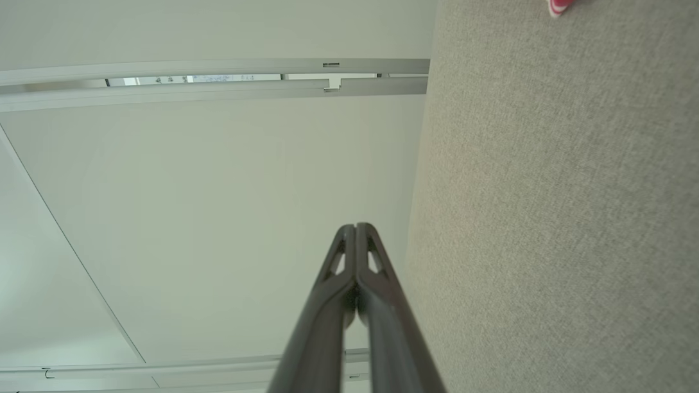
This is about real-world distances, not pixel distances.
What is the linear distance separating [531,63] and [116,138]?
849 millimetres

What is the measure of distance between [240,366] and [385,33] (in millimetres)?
1245

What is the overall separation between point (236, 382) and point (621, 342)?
1.439 metres

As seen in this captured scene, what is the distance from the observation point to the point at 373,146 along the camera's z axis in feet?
2.628

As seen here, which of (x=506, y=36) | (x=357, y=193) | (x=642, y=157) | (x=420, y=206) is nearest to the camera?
(x=642, y=157)

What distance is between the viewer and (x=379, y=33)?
2.199 feet

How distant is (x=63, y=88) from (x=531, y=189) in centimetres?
89.0

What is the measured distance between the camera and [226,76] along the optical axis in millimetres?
683

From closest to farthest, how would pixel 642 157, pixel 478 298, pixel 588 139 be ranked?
pixel 642 157 → pixel 588 139 → pixel 478 298

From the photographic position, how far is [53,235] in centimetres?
84.3

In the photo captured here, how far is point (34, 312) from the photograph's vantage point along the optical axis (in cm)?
98.7

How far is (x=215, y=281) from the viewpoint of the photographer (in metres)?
0.989

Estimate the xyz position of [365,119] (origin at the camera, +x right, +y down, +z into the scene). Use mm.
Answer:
(38, -183, 765)

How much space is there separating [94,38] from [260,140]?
0.383 metres

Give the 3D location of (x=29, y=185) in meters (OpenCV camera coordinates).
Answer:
(-0.814, -0.030, 0.764)

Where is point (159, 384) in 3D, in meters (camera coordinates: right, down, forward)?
(-0.780, 0.772, 1.239)

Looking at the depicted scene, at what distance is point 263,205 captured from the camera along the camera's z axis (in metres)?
0.862

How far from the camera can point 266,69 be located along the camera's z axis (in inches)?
26.95

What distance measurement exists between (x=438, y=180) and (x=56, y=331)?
1.413 m

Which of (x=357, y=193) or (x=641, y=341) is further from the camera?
(x=357, y=193)

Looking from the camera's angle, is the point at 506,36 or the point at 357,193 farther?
the point at 357,193

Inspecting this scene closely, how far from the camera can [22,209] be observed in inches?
31.27

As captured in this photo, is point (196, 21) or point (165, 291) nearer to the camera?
point (196, 21)
